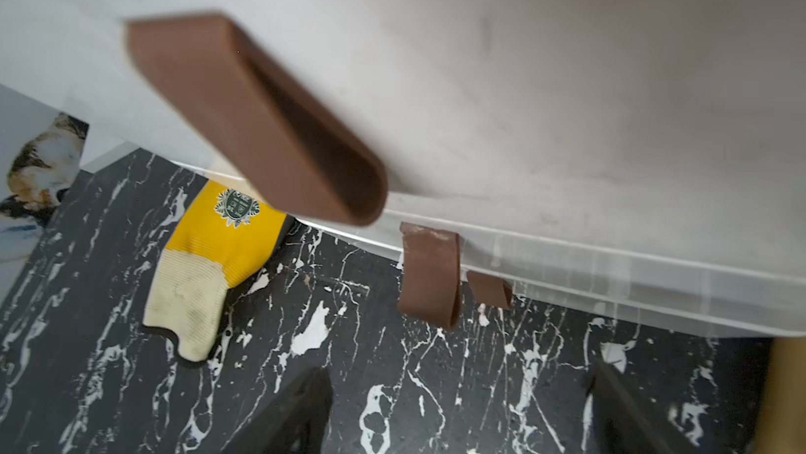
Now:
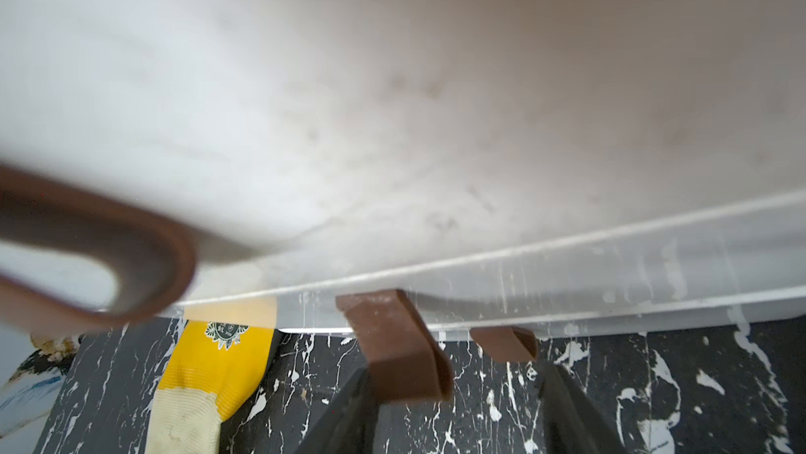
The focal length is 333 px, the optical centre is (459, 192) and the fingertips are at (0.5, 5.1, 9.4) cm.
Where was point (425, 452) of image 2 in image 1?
[417, 341]
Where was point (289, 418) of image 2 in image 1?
[291, 297]
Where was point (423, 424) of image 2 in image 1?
[418, 319]
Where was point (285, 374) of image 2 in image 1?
[289, 260]
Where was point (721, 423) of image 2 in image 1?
[652, 383]
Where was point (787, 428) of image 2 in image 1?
[700, 400]
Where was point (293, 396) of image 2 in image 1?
[297, 280]
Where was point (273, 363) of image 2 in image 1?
[278, 249]
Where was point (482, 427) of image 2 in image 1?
[471, 329]
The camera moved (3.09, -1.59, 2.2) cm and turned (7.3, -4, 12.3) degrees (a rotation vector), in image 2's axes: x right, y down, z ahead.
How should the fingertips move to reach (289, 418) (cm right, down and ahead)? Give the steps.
In image 1: (291, 297)
Lens distortion: small
Without the rotation = (291, 297) rotated by (-7.3, 4, -12.3) degrees = (342, 374)
Disparity in x = 342 - 289 = 53 px
Pixels from centre = 342 - 459 = -117 px
Depth = (focal length * move right - pixels from centre * move ahead) / disparity = (333 * 3.09 - (-117) * 2.2) / 53 = (1028.97 - (-257.4)) / 53 = 1286.37 / 53 = 24.3 cm
Right of the camera: about -12.4 cm
Down from the camera: about 15.4 cm
From the fingertips = (right, down, depth) - fingertips = (-12.4, 15.4, 24.3) - (0.5, 5.1, 9.4) = (-12.9, 10.3, 14.9) cm
Between the fingers? no
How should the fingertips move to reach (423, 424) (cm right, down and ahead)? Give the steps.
In image 1: (418, 319)
Lens distortion: small
Without the rotation = (418, 319) rotated by (-7.3, 4, -12.3) degrees = (474, 373)
Disparity in x = 474 - 423 = 51 px
Pixels from centre = 474 - 459 = 15 px
Depth = (focal length * move right - pixels from centre * move ahead) / disparity = (333 * 3.09 - 15 * 2.2) / 51 = (1028.97 - 33) / 51 = 995.97 / 51 = 19.5 cm
Right of the camera: about -2.1 cm
Down from the camera: about 12.6 cm
From the fingertips = (right, down, depth) - fingertips = (-2.1, 12.6, 19.5) - (0.5, 5.1, 9.4) = (-2.6, 7.5, 10.1) cm
Between the fingers? no
